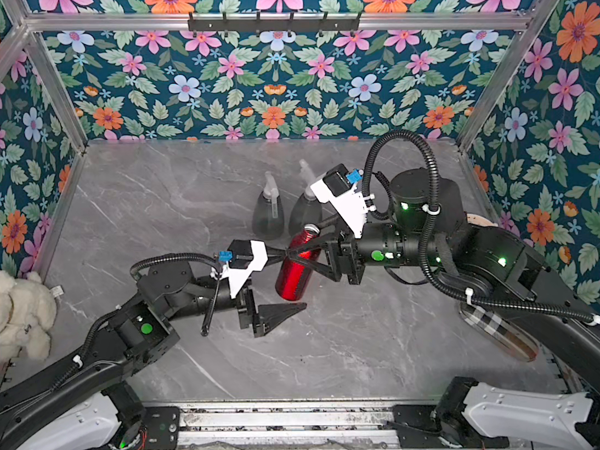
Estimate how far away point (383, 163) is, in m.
1.18
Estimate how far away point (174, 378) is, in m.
0.82
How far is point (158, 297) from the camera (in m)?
0.51
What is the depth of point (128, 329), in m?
0.55
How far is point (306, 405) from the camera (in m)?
0.79
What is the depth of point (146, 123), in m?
1.21
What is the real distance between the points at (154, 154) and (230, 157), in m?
0.23
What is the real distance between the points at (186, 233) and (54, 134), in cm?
48.8
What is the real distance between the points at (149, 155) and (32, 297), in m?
0.51
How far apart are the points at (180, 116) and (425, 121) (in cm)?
74.2
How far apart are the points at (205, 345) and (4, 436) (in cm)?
46.6
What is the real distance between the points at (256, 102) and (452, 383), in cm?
81.0
